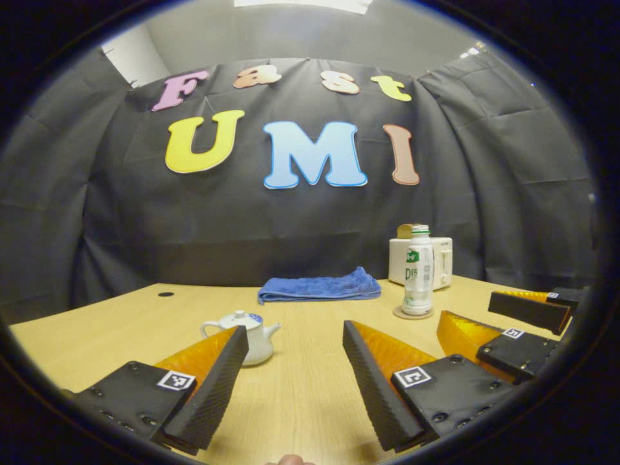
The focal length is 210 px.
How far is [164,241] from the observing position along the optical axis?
661 mm

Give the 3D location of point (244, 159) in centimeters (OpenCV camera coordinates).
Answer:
(-24.2, -31.8, 70.7)

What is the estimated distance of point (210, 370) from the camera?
71mm

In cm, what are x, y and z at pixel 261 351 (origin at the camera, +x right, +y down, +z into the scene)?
(-6.5, 19.2, 24.1)

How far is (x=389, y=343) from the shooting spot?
10.2cm

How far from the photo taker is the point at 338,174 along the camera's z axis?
73.1cm

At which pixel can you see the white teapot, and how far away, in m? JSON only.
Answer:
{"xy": [258, 345], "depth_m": 0.240}

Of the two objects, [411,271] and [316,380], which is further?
[411,271]

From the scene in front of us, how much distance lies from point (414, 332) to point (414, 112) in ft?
3.66

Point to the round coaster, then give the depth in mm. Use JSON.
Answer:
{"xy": [413, 314], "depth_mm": 383}

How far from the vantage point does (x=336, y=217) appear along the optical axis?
0.73m

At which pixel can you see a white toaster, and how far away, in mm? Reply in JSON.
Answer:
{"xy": [440, 259], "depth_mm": 512}

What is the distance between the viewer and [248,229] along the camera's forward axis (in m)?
0.70

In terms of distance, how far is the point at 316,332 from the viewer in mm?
358

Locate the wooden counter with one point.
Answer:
(301, 400)

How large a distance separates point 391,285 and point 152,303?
31.30 inches

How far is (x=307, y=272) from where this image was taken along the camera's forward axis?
0.73 meters

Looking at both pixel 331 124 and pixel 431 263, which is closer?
pixel 431 263

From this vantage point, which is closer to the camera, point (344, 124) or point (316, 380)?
point (316, 380)

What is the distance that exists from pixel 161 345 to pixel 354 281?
1.761ft

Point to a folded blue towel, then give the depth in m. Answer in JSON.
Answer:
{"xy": [320, 287], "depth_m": 0.591}

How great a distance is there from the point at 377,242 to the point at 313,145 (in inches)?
18.99
